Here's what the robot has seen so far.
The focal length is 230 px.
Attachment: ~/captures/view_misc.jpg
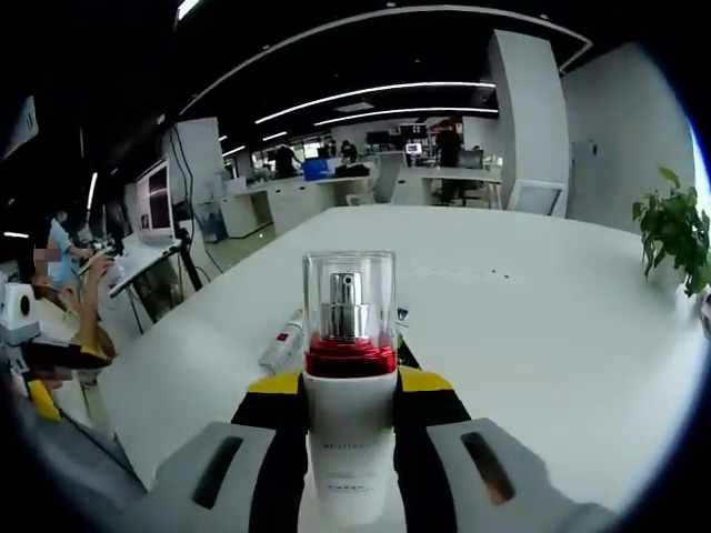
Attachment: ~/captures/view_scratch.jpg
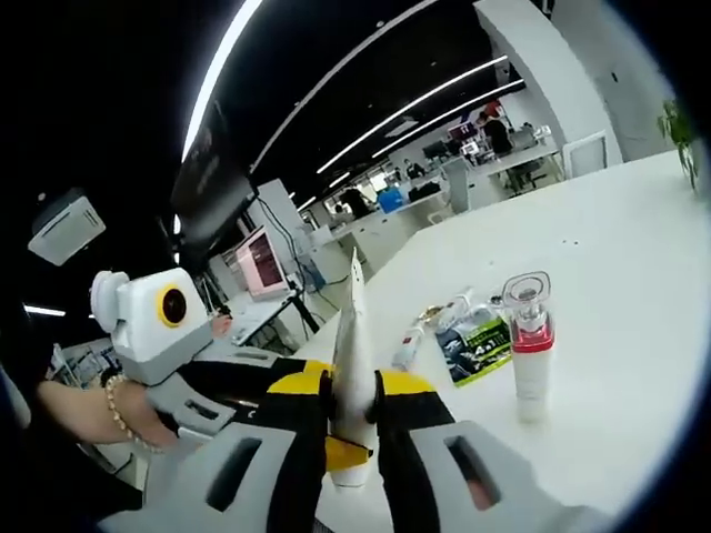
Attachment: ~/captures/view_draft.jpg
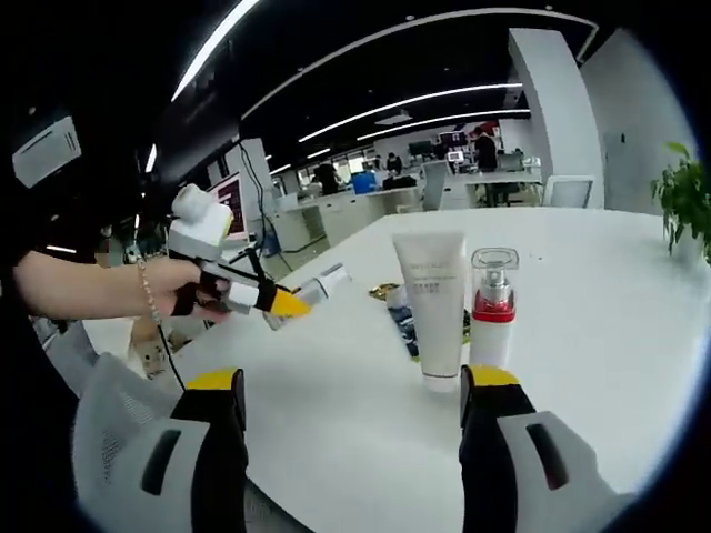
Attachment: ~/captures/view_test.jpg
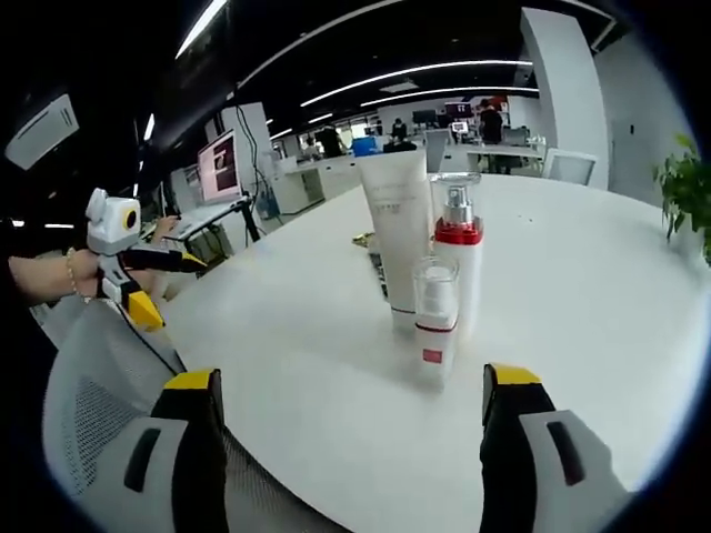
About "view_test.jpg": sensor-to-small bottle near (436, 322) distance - 0.14 m.
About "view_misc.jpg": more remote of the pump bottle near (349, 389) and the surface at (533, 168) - The surface at (533, 168).
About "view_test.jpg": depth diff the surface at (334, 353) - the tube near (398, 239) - 0.05 m.
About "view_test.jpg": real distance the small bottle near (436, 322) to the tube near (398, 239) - 0.09 m.
